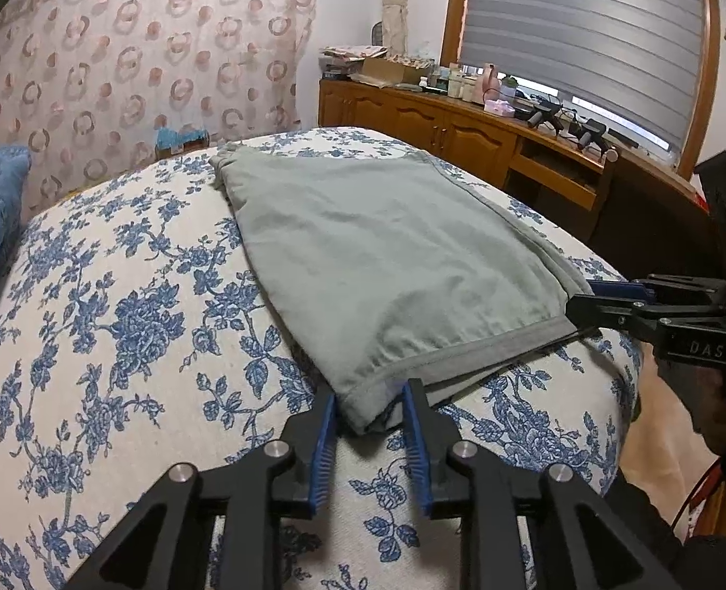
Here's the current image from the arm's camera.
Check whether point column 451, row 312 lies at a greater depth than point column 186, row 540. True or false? True
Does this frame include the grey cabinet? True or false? False
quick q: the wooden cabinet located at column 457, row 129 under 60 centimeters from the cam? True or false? False
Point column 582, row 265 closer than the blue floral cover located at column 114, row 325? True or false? False
